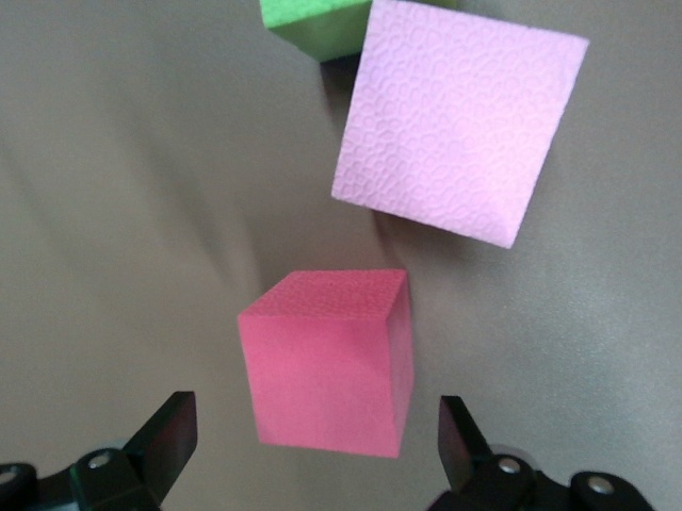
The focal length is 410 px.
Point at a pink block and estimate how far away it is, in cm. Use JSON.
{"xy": [327, 335], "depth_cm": 15.4}
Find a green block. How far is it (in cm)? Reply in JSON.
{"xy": [327, 29], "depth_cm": 14.2}
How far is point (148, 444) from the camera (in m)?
0.12
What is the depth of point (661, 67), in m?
0.16
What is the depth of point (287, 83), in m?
0.19
